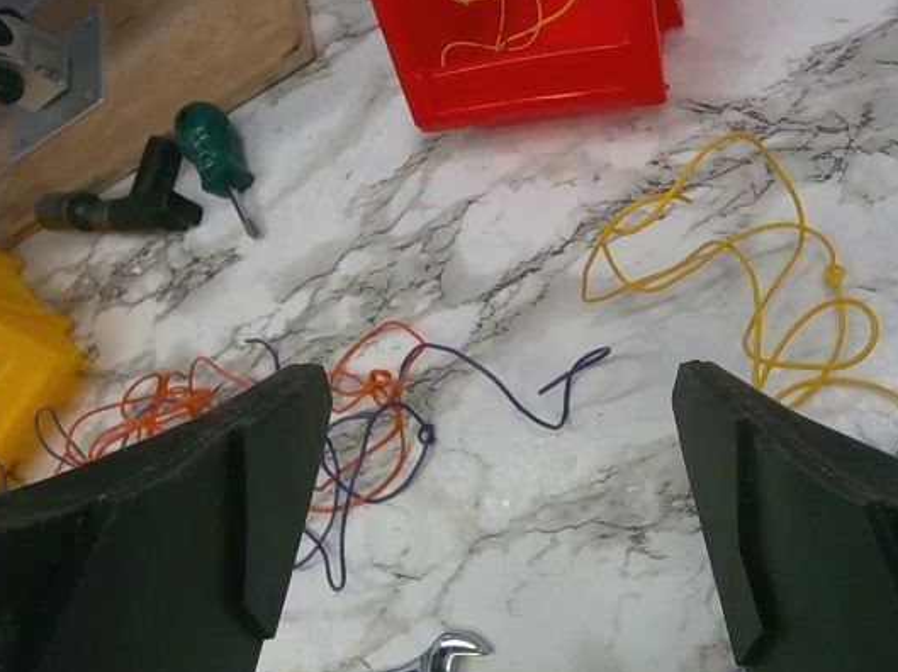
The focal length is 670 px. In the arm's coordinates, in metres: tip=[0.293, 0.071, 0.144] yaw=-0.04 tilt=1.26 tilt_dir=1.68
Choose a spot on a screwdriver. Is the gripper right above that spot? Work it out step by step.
Screwdriver: at (207, 140)
Going straight down, the gripper lands at: (650, 448)
Gap right in the image ≈ -0.239 m
Gap up in the image ≈ 0.187 m
Image right, in the arm's axes = (cos(yaw), sin(yaw)) = (cos(-0.04), sin(-0.04)) = (0.999, -0.040)
Image up, in the arm's axes = (-sin(yaw), cos(yaw)) = (0.040, 0.999)
Move = gap right × image right + gap up × image up = -0.239 × (0.999, -0.040) + 0.187 × (0.040, 0.999) = (-0.231, 0.196) m
Goal = tip + move = (0.293, 0.071) + (-0.231, 0.196) = (0.062, 0.267) m
Distance to move = √((-0.231)² + 0.196²) = 0.303 m
Lined up (within 0.02 m)? 0.303 ≥ 0.02, so no
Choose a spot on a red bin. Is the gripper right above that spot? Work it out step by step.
Red bin: at (593, 60)
Going straight down, the gripper lands at: (650, 448)
Gap right in the image ≈ 0.000 m
Gap up in the image ≈ 0.150 m
Image right, in the arm's axes = (cos(yaw), sin(yaw)) = (cos(-0.04), sin(-0.04)) = (0.999, -0.040)
Image up, in the arm's axes = (-sin(yaw), cos(yaw)) = (0.040, 0.999)
Move = gap right × image right + gap up × image up = 0.000 × (0.999, -0.040) + 0.150 × (0.040, 0.999) = (0.006, 0.150) m
Goal = tip + move = (0.293, 0.071) + (0.006, 0.150) = (0.299, 0.221) m
Distance to move = √(0.006² + 0.150²) = 0.150 m
Lined up (within 0.02 m)? 0.150 ≥ 0.02, so no
